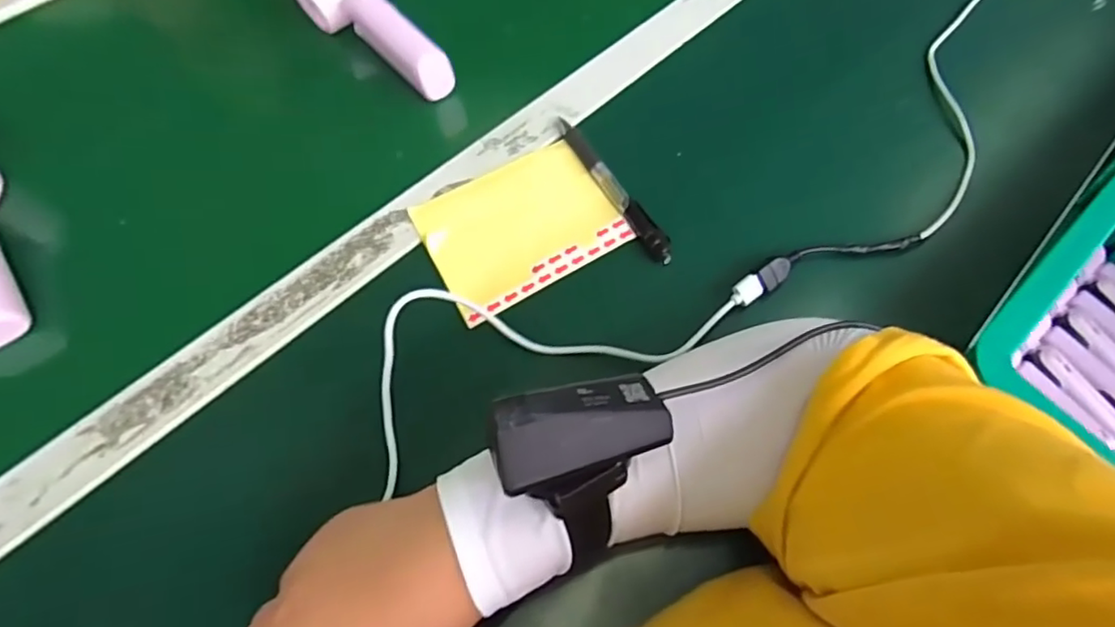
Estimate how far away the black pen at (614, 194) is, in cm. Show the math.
Opposite edges: (562, 119), (669, 263)
Actual size parallel to the image plane ~ 12.4 cm
Apparent size = sqrt((669 - 562)**2 + (263 - 119)**2) = 179 px
Focal length ~ 600 px
Depth = focal length * actual size / apparent size = 600 * 12.4 / 179 = 41.6 cm
